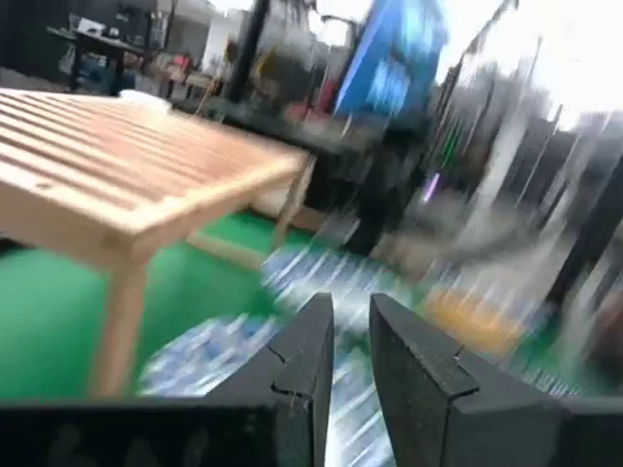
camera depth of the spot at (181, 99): 458.3 centimeters.
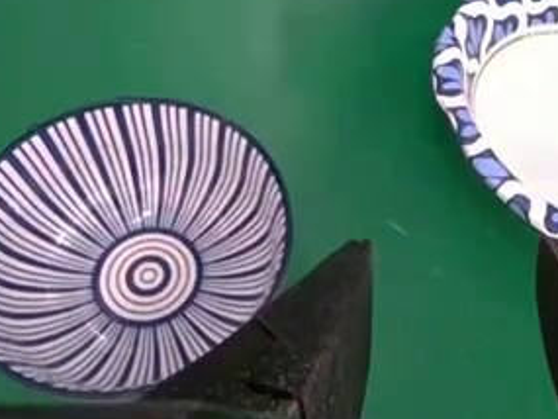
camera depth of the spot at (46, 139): 27.4 centimeters.
